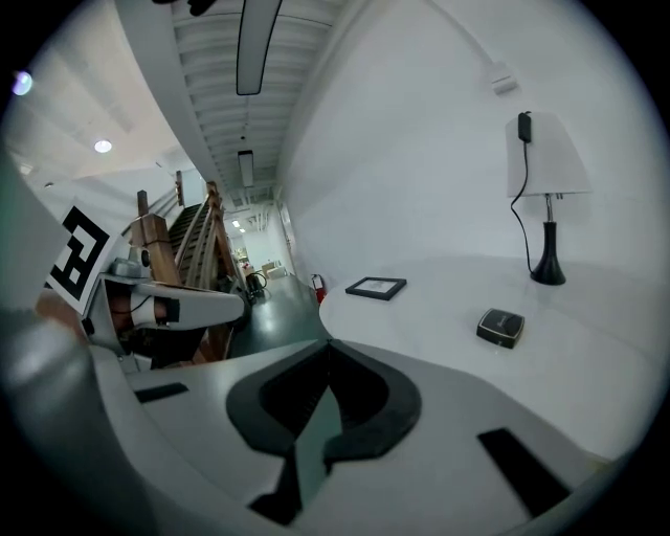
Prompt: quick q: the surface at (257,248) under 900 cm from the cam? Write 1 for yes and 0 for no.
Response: 1

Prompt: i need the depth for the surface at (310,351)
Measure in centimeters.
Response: about 9 cm

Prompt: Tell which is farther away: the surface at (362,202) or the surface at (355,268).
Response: the surface at (355,268)

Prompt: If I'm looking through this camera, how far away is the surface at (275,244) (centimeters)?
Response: about 444 cm

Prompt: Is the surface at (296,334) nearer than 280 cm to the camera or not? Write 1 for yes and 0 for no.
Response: 1

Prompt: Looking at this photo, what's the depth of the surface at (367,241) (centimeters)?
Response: about 108 cm

